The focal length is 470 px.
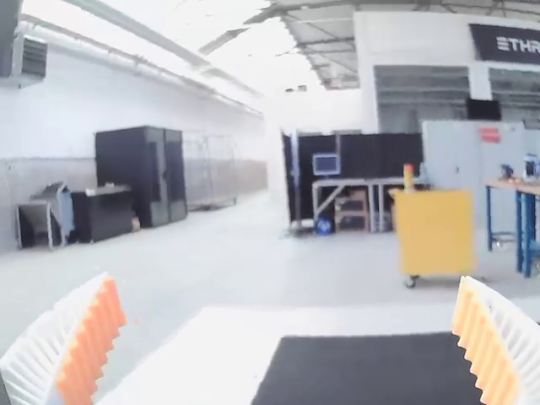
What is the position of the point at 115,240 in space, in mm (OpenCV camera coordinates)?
(-2855, 472, 7090)

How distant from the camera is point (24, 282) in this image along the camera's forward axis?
4319 millimetres

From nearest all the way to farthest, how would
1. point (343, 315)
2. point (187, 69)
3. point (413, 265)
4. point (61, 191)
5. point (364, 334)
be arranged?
1. point (364, 334)
2. point (343, 315)
3. point (413, 265)
4. point (61, 191)
5. point (187, 69)

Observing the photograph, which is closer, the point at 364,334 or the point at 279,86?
the point at 364,334

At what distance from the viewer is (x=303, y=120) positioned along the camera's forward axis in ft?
32.811

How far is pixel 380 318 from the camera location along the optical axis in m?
1.054

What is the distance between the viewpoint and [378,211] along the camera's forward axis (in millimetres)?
7797

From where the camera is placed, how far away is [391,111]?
8.441 m

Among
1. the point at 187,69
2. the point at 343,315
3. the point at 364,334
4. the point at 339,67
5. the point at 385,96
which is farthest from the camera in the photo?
the point at 339,67

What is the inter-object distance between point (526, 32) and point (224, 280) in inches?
265.07

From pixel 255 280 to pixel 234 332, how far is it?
3.808 meters

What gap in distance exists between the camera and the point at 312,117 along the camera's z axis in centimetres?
989.6

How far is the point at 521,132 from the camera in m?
6.978

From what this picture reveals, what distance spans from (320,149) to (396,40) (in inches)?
100.44

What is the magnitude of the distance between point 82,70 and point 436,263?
20.330 ft

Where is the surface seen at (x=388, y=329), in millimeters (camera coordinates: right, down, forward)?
(213, 259, 973)

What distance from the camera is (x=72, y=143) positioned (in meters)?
6.658

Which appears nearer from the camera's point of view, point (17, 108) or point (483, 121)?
point (17, 108)

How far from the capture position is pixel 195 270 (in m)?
5.255

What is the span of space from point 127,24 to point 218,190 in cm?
510.8

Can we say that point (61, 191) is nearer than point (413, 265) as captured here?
No

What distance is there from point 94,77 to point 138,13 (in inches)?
56.78

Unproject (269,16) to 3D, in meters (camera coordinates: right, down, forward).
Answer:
(-0.425, -3.859, 8.528)
